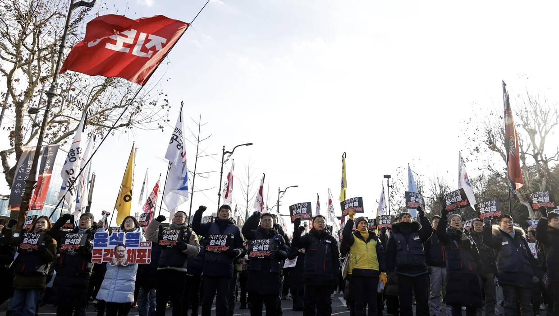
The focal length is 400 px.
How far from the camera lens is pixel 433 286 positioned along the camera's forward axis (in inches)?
344

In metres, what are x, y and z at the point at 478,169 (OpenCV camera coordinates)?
(15.57, 0.86, 31.17)

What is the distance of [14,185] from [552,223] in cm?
1627

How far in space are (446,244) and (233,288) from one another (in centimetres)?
458

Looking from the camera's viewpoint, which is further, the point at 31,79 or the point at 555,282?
the point at 31,79

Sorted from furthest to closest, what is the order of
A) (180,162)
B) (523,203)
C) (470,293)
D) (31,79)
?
(523,203) → (31,79) → (180,162) → (470,293)

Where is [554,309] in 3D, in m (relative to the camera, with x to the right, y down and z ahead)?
(4.96, 2.74, 7.20)

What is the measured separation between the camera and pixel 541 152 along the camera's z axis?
2577 centimetres

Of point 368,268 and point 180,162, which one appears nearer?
point 368,268

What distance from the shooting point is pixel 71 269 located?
6805 mm

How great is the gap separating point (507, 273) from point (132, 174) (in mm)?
12624

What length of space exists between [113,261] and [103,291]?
510 millimetres

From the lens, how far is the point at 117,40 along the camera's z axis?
7977 millimetres

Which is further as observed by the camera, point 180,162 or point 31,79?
point 31,79

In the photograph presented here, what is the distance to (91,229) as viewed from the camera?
734 cm

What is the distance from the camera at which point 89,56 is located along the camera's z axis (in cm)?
778

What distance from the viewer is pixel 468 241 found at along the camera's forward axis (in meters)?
7.80

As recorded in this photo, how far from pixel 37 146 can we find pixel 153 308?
488cm

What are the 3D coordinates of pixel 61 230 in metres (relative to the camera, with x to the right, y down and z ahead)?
(-4.06, 1.34, 7.40)

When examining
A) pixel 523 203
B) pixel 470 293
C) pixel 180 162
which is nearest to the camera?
pixel 470 293

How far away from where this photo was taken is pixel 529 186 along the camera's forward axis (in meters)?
25.9

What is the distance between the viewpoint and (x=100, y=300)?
6.87 meters

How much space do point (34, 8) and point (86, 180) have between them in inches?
240
